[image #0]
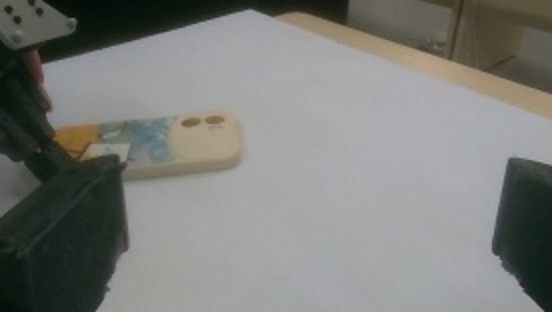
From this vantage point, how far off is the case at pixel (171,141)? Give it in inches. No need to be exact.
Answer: It's 14 in away.
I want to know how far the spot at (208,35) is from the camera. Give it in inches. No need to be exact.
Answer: Around 24 in.
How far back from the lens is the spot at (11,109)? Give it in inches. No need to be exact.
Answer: 11 in.
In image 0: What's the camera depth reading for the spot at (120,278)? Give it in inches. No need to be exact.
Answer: Around 10 in.
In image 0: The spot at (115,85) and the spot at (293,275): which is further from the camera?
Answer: Looks like the spot at (115,85).
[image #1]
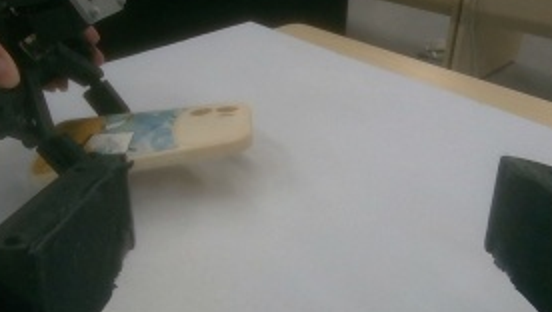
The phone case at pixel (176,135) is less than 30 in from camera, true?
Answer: yes
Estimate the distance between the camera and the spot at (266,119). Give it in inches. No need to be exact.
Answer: Maybe 17 in.
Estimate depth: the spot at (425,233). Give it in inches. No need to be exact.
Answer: 12 in or so.
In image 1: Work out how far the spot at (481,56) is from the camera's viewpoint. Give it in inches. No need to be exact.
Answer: The spot at (481,56) sits about 73 in away.
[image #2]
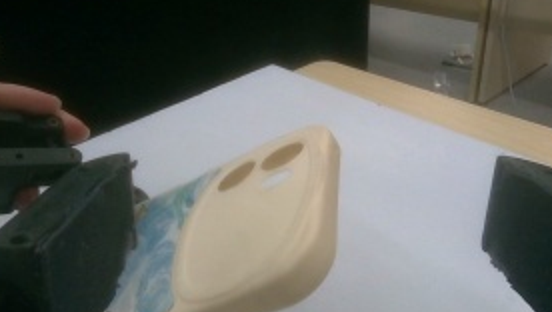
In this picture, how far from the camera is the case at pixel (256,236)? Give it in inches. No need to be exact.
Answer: Looks like 5 in.
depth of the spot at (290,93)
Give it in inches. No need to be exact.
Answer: Roughly 22 in from the viewpoint.
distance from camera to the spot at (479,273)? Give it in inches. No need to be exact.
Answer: Close to 11 in.
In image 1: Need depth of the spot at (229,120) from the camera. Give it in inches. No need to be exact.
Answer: It's 13 in away.
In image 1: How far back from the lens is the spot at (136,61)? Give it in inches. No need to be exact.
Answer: It's about 23 in away.
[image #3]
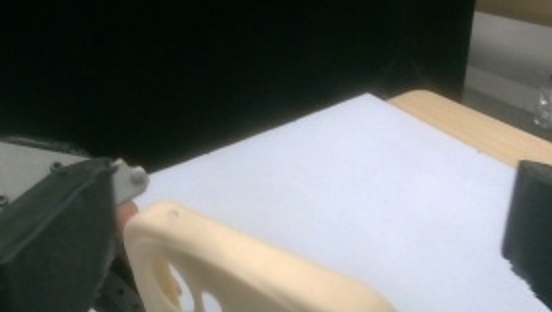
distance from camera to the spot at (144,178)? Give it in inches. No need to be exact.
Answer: 7 in, roughly.
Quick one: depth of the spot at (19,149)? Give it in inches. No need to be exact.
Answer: Close to 6 in.
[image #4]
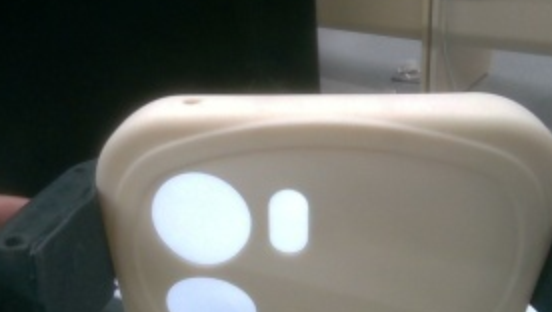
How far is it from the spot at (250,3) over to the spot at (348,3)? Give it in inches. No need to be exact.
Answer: 23 in
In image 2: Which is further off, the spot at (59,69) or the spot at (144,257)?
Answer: The spot at (59,69) is the farther one.
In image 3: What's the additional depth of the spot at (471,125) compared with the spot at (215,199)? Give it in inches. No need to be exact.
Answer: Approximately 4 in.
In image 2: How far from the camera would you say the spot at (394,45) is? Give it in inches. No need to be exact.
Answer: Close to 94 in.
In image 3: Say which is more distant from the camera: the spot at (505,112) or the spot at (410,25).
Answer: I'd go with the spot at (505,112).
